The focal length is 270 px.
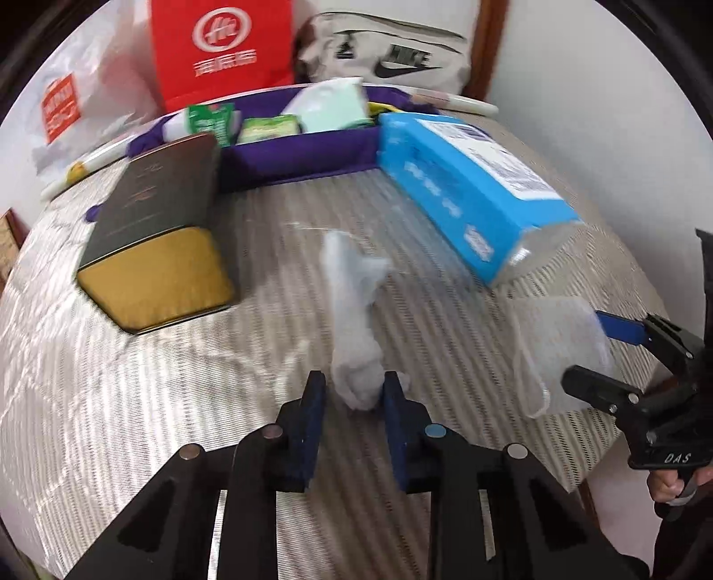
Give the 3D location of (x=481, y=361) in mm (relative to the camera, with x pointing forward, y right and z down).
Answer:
(140, 73, 29)

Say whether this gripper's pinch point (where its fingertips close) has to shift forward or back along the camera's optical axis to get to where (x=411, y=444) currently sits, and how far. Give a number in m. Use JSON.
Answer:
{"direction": "back", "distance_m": 0.056}

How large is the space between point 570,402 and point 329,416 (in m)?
0.153

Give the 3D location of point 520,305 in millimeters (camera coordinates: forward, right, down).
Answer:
(163, 115, -3)

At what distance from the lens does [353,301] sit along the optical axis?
0.432 ft

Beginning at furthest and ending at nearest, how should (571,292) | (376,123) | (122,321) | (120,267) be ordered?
(376,123), (571,292), (122,321), (120,267)

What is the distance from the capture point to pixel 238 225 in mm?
181

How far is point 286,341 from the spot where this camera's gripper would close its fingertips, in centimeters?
3.9

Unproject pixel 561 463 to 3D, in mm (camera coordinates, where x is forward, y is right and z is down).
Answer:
(107, 124, 91)

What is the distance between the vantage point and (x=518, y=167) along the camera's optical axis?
15.5 cm

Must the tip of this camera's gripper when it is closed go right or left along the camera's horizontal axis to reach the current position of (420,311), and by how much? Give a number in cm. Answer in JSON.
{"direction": "right", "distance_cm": 3.9}

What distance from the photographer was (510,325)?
154mm

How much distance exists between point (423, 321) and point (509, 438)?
8.3cm

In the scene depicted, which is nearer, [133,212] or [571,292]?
[133,212]

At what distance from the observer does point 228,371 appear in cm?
12.6

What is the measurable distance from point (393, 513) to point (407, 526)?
1.0cm

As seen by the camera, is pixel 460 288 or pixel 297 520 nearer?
pixel 297 520

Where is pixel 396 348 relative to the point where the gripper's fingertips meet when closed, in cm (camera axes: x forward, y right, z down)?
(0.9, 2.3, -1.5)

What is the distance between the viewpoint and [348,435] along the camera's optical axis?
0.116m

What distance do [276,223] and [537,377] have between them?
0.662ft

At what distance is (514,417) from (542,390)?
30 millimetres

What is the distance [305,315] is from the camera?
0.146m

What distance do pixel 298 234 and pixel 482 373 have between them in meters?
0.145

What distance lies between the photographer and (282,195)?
20.2 centimetres

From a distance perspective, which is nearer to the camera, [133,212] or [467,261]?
[133,212]

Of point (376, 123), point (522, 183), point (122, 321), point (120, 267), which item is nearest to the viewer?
point (120, 267)

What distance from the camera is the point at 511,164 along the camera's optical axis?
15.4 centimetres
